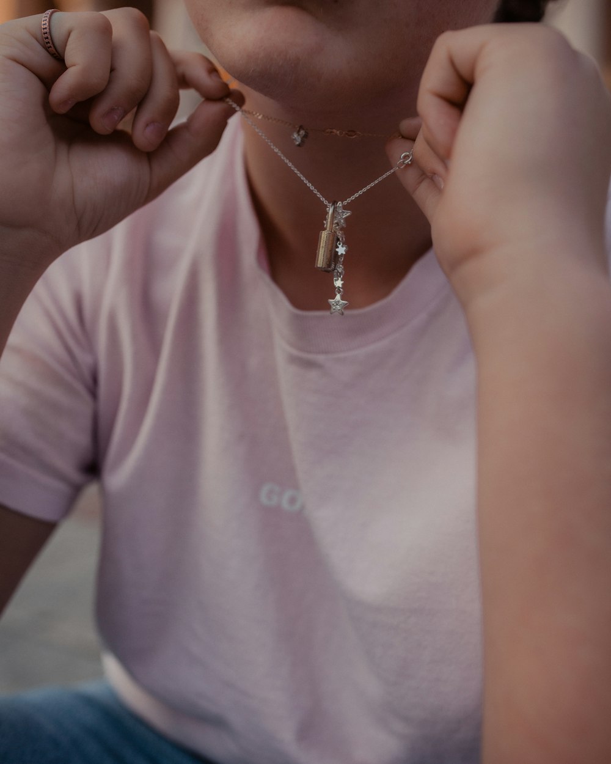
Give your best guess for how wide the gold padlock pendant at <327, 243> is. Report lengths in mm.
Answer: 10
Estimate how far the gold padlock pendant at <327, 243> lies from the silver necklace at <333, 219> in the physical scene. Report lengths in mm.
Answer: 22
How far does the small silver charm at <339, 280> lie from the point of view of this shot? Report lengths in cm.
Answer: 65.4
